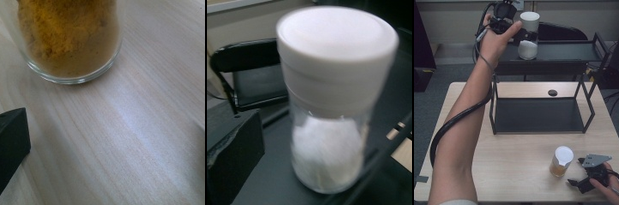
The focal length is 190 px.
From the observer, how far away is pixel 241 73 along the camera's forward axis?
1183 mm

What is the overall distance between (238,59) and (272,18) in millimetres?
872

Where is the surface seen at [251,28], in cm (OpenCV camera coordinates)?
(-45.5, -58.4, 152.3)

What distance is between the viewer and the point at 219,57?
2.758 feet

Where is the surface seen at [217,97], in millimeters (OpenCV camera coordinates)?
(-722, -38, 1572)

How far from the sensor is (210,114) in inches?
58.04

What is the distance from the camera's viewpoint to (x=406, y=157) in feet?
1.632

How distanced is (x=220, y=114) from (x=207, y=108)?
0.429 feet

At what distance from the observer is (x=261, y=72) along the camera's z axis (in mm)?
1192

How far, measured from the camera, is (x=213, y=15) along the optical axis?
4.335 ft

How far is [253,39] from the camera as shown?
1588 millimetres

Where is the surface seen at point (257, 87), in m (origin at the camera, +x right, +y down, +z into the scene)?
(-0.285, -0.084, 1.085)

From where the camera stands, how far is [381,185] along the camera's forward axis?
1.440 ft

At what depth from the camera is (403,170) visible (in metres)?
0.464

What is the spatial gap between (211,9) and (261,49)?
69.4 centimetres

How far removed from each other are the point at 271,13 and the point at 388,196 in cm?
156.7
